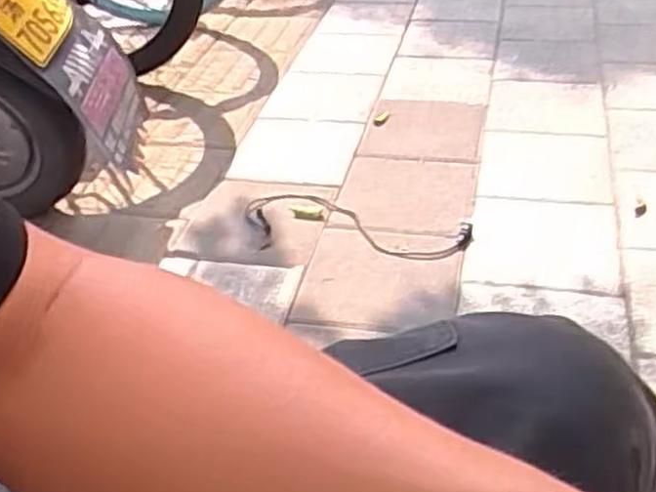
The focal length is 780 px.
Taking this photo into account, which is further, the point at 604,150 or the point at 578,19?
the point at 578,19

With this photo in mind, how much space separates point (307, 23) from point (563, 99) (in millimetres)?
742

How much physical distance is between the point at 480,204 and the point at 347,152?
12.35 inches

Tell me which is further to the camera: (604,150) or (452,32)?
(452,32)

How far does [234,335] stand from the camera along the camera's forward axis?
0.264m

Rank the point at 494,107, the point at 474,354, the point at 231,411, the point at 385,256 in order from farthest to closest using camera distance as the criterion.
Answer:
the point at 494,107 → the point at 385,256 → the point at 474,354 → the point at 231,411

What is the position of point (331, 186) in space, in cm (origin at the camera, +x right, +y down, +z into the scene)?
(0.6, -10.9, 143.2)

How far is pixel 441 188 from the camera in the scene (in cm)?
139.6

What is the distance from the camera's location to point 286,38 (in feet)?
6.441

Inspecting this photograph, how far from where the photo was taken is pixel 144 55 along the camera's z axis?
68.14 inches

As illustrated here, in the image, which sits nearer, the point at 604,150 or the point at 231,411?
the point at 231,411

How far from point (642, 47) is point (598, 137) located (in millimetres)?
460

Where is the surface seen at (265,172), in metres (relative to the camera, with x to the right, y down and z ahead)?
(-0.121, -0.142, 1.493)

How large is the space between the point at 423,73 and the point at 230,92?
1.463 ft

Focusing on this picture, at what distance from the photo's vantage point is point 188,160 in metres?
1.550

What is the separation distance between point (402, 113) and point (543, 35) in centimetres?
52.0

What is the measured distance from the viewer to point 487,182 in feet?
4.570

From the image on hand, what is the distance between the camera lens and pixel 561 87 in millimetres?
1668

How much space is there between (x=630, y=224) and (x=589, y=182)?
120 mm

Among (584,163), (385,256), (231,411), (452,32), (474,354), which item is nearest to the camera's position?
(231,411)

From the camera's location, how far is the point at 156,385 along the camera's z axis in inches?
9.87

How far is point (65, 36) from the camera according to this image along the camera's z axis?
114.7 centimetres

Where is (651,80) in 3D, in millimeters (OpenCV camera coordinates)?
(702, -359, 1659)
